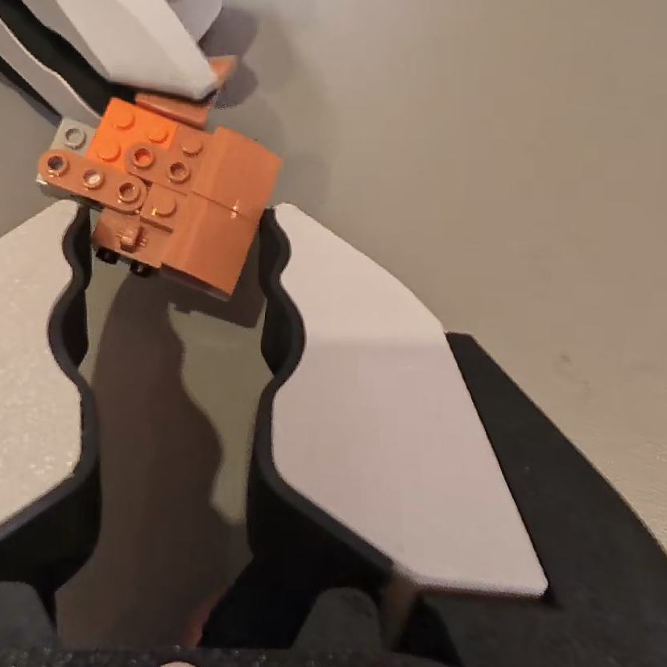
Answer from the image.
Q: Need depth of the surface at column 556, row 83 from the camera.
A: 18.2 centimetres
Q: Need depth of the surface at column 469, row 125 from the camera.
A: 18.2 centimetres
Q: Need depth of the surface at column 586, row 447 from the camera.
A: 15.4 centimetres
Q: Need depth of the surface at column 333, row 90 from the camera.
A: 19.3 centimetres
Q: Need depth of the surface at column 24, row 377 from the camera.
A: 7.9 centimetres
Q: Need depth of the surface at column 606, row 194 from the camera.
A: 17.0 centimetres
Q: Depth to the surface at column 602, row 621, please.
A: 7.2 centimetres
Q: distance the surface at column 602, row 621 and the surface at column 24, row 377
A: 6.7 centimetres
